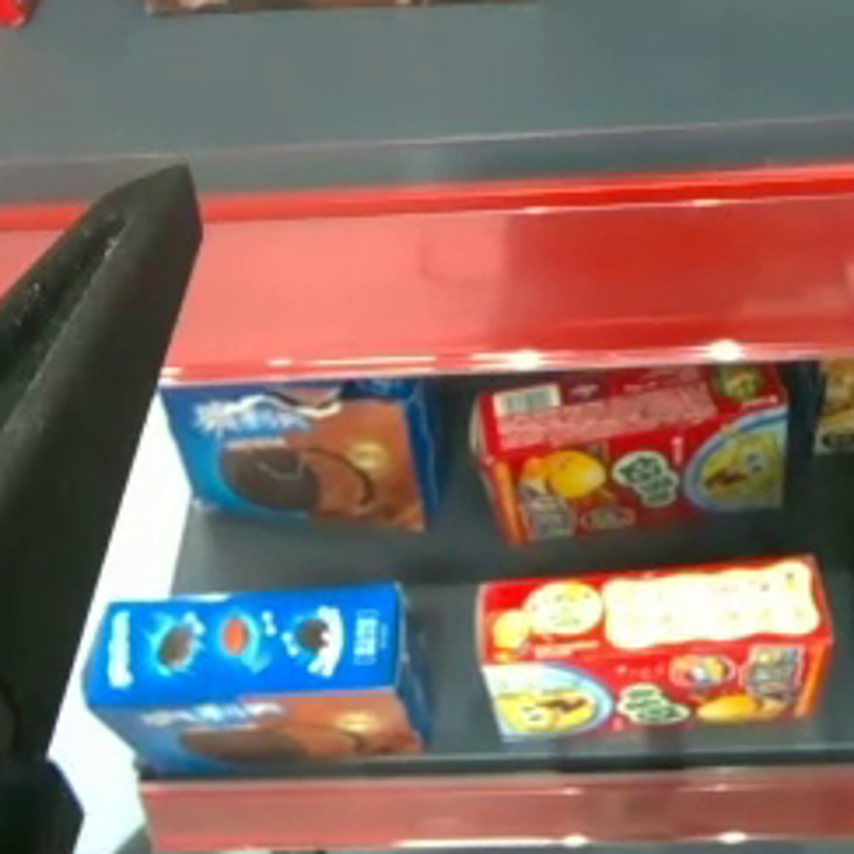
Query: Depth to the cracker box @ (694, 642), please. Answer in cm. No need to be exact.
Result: 46 cm.
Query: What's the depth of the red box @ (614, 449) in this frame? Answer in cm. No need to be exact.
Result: 53 cm.
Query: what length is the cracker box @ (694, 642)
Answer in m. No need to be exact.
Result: 0.14 m.
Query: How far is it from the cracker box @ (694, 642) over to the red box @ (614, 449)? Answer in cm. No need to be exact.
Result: 10 cm.
